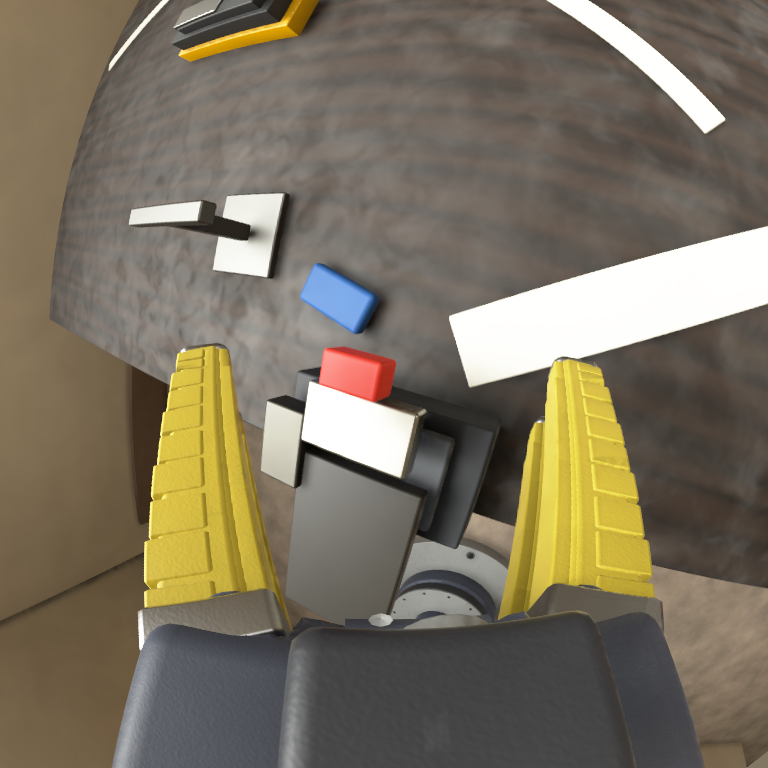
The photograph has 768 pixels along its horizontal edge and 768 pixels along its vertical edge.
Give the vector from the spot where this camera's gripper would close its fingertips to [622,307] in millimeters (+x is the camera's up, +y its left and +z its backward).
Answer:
(48, -133, -34)

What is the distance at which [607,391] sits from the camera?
11.3 cm

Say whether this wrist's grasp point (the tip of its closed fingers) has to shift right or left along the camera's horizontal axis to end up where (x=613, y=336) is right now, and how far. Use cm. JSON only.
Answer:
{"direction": "right", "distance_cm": 12.8}

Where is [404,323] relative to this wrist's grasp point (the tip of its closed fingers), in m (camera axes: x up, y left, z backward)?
(0.044, -0.010, -0.093)

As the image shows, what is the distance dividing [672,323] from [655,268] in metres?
0.033

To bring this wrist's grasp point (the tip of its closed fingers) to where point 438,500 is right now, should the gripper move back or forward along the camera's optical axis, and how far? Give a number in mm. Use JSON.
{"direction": "forward", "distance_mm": 63}

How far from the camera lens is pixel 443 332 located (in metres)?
0.230

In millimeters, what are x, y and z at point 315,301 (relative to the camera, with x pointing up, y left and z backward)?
(57, 47, -251)

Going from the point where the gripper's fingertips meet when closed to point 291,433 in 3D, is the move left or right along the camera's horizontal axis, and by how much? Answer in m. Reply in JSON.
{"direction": "left", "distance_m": 0.057}

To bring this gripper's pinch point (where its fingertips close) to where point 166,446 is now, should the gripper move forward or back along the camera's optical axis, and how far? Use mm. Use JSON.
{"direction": "back", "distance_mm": 66}

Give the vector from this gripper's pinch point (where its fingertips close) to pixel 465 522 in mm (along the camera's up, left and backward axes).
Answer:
(-77, -45, -59)

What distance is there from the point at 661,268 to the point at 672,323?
0.106ft

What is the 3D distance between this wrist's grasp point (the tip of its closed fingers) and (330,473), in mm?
87

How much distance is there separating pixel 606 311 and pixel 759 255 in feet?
0.390

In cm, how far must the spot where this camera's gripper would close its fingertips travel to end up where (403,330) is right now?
10.2

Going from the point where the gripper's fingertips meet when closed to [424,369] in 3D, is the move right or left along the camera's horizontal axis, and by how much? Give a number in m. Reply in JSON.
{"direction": "right", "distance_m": 0.023}

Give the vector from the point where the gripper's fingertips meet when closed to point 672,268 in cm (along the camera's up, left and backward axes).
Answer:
(7.1, -16.4, -1.8)

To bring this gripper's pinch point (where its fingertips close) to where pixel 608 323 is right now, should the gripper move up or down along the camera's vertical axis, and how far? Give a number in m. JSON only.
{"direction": "up", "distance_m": 0.039}

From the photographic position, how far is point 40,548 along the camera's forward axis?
98.6cm

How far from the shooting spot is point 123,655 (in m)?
0.966
